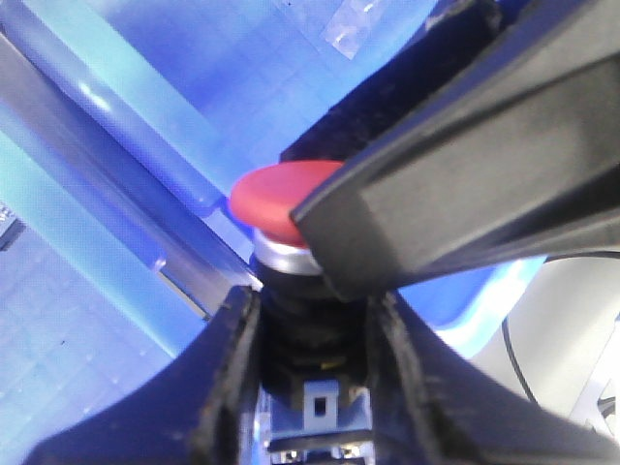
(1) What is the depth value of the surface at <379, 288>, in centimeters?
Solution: 9.0
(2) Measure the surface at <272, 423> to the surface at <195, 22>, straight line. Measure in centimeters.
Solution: 29.9
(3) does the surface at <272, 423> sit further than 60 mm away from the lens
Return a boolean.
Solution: true
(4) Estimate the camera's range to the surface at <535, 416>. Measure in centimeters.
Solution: 6.1
